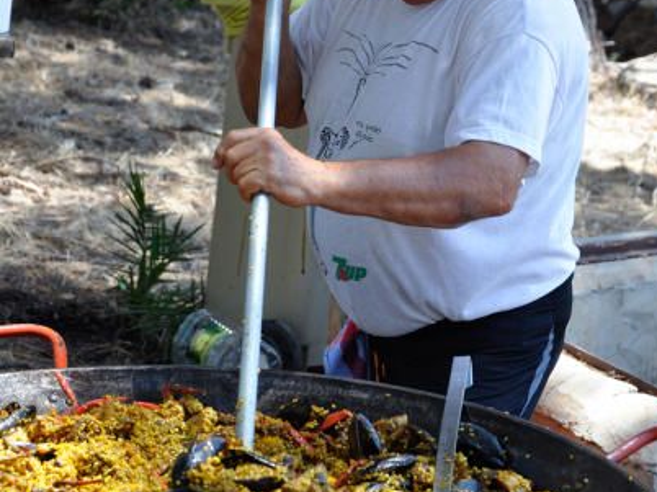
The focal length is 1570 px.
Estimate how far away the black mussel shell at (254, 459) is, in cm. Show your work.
Edge pixels: (224, 458), (277, 463)
Actual size ≈ 7.5 cm
Size in the image = √((277 − 224)² + (463 − 458)²) = 53 px
Depth = focal length × actual size ÷ size in the image = 1570 × 7.5 ÷ 53 = 222.2 cm
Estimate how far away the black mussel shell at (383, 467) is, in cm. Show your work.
Edge pixels: (356, 471), (417, 458)
Actual size ≈ 9.2 cm
Size in the image = √((417 − 356)² + (471 − 458)²) = 62 px
Depth = focal length × actual size ÷ size in the image = 1570 × 9.2 ÷ 62 = 233.0 cm
